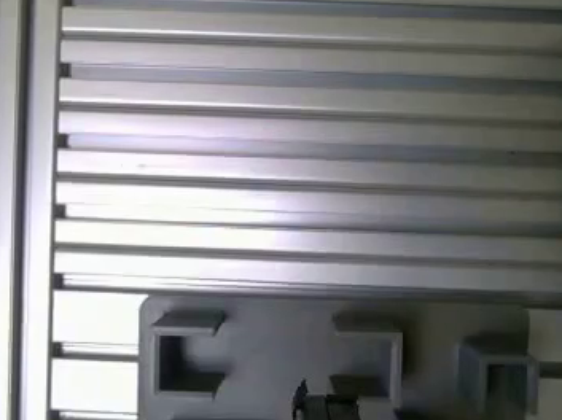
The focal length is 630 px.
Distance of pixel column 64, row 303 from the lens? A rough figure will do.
Depth: 357 mm.
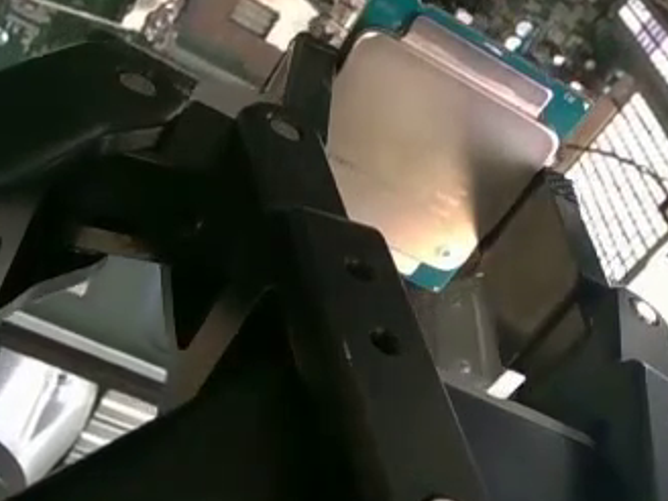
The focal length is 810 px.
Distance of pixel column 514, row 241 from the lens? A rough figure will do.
Depth: 146 mm.
